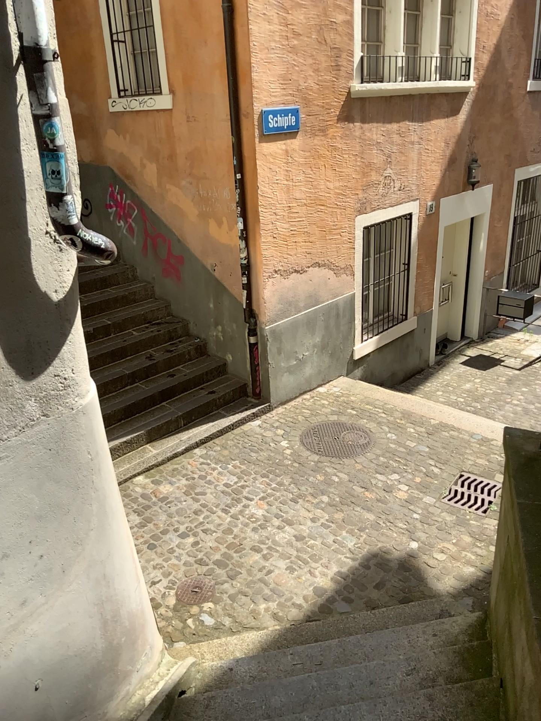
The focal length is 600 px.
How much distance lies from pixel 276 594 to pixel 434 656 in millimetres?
1231

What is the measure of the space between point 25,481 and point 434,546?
332 centimetres

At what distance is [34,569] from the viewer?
1.95 metres

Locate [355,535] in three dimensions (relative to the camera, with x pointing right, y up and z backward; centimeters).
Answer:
(63, -134, -453)

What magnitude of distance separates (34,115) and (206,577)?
325 cm

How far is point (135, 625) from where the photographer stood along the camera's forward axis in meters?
2.60

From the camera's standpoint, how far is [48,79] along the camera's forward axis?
61.1 inches

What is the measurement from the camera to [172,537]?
14.8ft

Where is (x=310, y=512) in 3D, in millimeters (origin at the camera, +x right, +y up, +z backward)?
(312, -1255, -4863)

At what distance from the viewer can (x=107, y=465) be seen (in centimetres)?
223

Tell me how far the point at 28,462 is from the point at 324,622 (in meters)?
2.31

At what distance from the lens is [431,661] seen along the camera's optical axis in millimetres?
2850

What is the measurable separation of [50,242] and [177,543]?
3.17 meters

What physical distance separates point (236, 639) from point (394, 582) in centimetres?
112

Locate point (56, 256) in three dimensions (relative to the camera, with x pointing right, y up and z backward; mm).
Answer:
(-642, 305, -1784)

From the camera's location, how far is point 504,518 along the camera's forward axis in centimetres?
279

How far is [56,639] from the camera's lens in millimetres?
2086

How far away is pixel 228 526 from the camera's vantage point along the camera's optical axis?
466 centimetres
